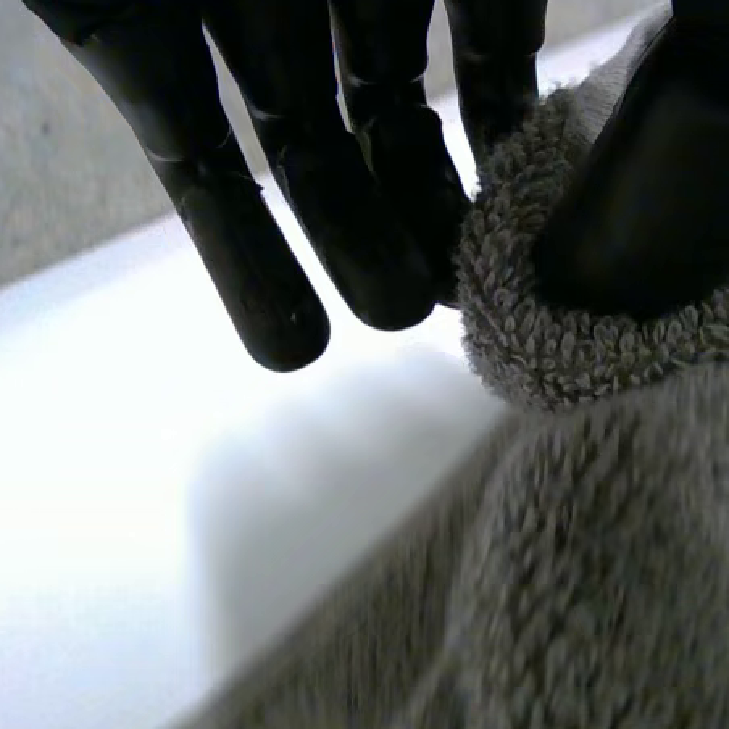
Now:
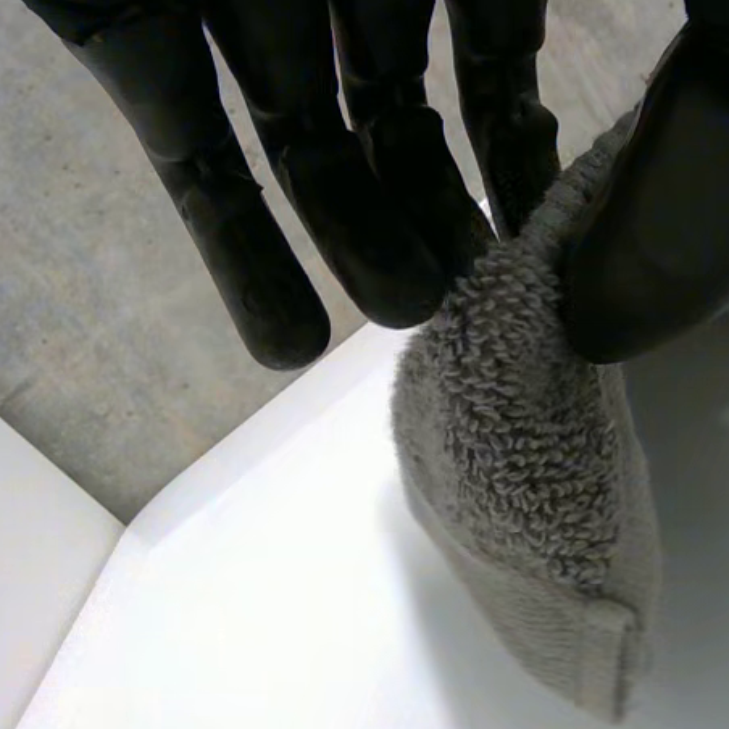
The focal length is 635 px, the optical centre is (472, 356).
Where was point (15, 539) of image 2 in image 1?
out of view
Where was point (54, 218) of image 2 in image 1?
out of view
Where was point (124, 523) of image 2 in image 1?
out of view
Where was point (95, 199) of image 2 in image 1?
out of view
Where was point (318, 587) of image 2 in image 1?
out of view
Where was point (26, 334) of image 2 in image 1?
out of view
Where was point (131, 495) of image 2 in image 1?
out of view
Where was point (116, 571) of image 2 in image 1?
out of view
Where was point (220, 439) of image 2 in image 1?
out of view
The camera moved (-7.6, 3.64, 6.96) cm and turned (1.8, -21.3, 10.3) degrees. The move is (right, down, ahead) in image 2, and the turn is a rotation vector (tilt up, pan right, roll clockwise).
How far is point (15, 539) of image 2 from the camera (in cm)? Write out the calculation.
In image 1: out of view, so can't triangulate
Depth by eye ≈ 42.9 cm
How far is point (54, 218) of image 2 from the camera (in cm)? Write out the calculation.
In image 1: out of view, so can't triangulate
Depth by eye ≈ 49.4 cm
